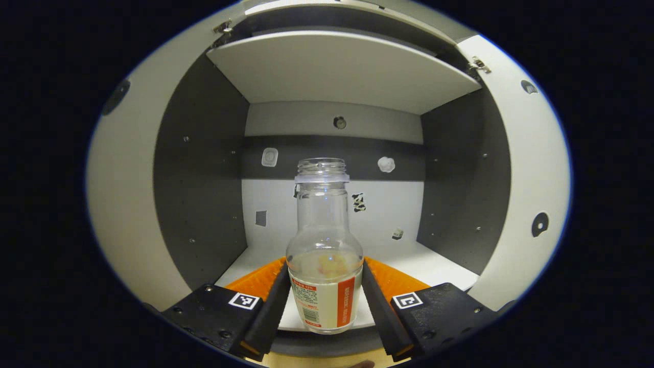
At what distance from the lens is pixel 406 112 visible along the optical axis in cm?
38.1

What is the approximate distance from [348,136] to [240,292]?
386 millimetres

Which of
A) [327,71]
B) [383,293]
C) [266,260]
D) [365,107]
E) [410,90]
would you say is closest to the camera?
[383,293]

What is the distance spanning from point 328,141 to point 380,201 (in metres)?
0.208

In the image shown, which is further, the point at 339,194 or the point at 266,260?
the point at 266,260

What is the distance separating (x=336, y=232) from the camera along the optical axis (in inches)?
4.21

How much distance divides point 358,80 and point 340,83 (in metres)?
0.040

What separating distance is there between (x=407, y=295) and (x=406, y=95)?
413mm

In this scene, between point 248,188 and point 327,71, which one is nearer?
point 327,71

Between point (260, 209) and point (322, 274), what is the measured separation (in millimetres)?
318

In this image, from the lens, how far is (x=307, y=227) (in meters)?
0.109

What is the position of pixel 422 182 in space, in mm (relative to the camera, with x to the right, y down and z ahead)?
(265, -12, 398)

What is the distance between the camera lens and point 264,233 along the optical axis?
1.235 ft

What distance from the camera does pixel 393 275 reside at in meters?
0.101

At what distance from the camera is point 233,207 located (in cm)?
31.8

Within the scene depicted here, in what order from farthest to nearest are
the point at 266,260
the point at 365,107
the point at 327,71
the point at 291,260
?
the point at 365,107 → the point at 266,260 → the point at 327,71 → the point at 291,260

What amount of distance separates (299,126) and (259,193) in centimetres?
20.8

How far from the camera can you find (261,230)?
375mm

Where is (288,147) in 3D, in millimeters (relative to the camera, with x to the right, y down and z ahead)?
(-88, -104, 365)

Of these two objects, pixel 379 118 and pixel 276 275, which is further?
pixel 379 118

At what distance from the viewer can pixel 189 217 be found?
0.539 ft

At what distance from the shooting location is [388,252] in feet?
1.235

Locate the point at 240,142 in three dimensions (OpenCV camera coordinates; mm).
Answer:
(-206, -121, 343)
